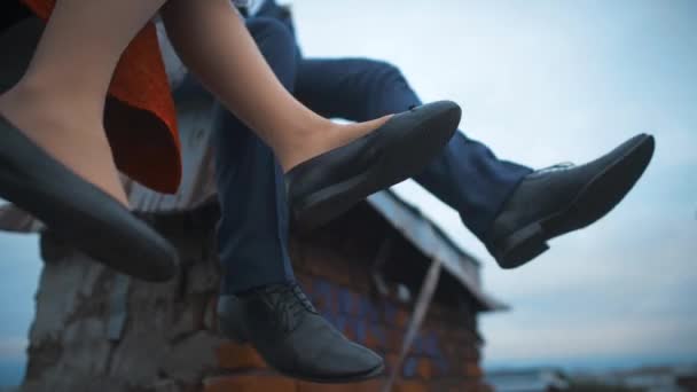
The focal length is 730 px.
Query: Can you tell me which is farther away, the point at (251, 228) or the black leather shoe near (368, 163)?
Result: point at (251, 228)
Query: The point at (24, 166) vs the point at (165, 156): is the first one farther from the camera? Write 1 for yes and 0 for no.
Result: 0
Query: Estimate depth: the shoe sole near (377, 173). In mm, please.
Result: 841
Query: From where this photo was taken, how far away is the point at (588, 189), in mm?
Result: 948
